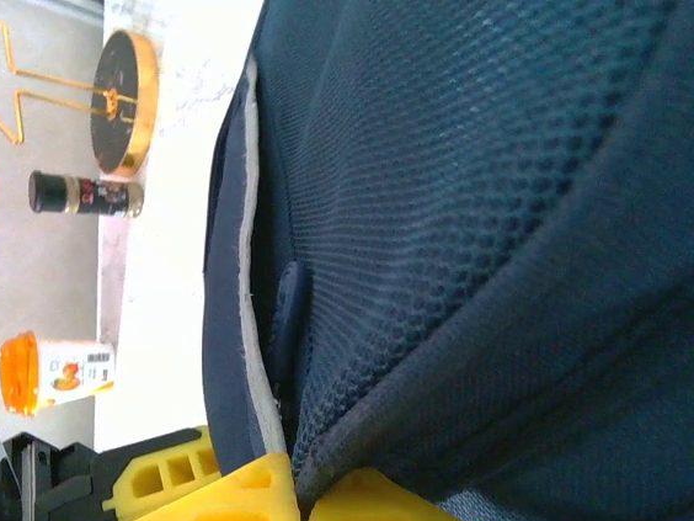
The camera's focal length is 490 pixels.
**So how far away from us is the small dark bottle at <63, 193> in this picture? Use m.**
0.48

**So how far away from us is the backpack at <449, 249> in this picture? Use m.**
0.07

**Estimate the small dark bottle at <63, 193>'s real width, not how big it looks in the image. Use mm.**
35

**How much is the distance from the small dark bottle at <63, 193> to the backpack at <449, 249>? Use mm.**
492

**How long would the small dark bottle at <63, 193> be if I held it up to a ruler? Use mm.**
109

